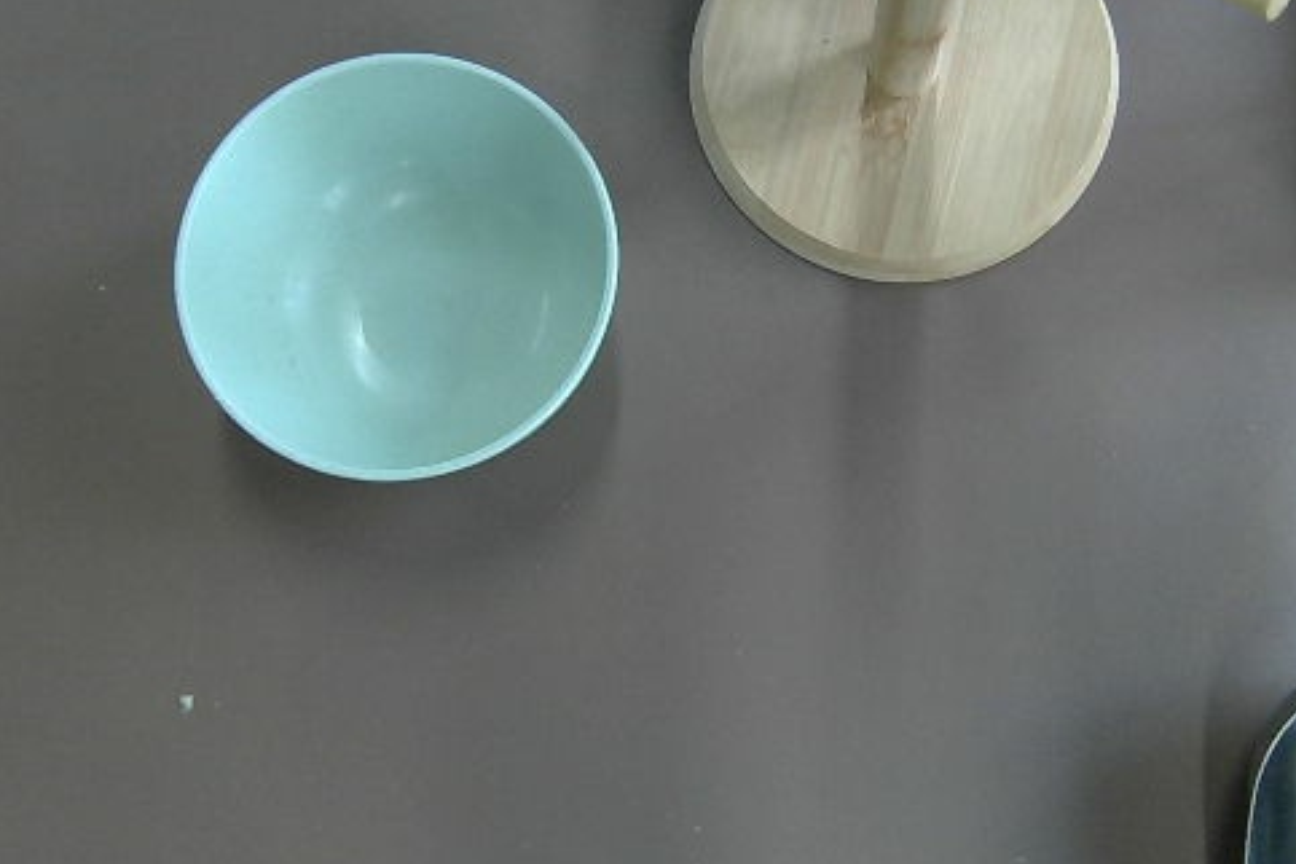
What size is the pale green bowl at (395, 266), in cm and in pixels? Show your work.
True size ≈ 13.3 cm
Edges: (175, 266), (615, 266)
Size in pixels = 615 - 175 = 440 px
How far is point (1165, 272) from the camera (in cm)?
43.3
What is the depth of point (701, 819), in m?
0.406
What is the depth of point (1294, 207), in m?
0.436
